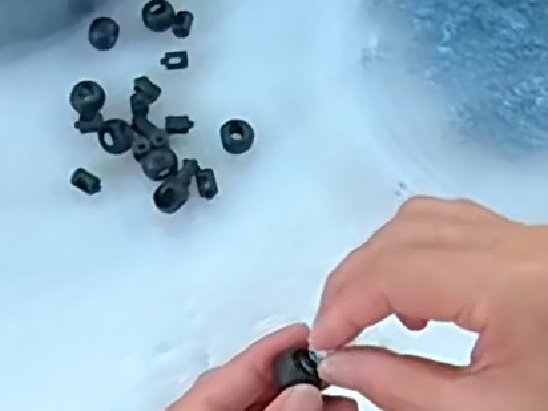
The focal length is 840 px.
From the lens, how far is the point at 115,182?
16.93 inches

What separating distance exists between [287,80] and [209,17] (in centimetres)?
5.9

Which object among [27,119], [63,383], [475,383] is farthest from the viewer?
[27,119]

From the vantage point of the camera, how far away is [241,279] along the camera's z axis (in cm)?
42.2

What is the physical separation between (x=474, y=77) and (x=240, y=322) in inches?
7.41

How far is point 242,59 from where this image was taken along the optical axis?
18.20 inches

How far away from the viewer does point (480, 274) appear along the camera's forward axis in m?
0.267

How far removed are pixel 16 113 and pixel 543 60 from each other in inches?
11.47

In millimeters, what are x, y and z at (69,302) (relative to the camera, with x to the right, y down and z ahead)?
(-99, 47, 407)

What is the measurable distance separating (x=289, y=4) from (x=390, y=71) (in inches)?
2.74

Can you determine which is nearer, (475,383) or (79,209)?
(475,383)

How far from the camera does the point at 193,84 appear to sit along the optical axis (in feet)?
1.492

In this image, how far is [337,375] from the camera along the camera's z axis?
30.2cm

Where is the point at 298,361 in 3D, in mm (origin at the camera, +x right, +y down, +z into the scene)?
(9, 56, 310)

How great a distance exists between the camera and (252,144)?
0.444m

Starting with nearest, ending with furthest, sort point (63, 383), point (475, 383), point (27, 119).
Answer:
1. point (475, 383)
2. point (63, 383)
3. point (27, 119)

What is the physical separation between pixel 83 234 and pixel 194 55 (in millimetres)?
119

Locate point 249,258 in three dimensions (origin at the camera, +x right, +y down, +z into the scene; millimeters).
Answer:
(-13, 26, 426)

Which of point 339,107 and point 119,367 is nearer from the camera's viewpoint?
point 119,367

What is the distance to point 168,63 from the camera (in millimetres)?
458

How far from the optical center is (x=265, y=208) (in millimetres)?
435

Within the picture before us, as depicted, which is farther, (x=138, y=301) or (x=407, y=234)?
(x=138, y=301)

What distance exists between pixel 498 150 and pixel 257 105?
0.130 meters
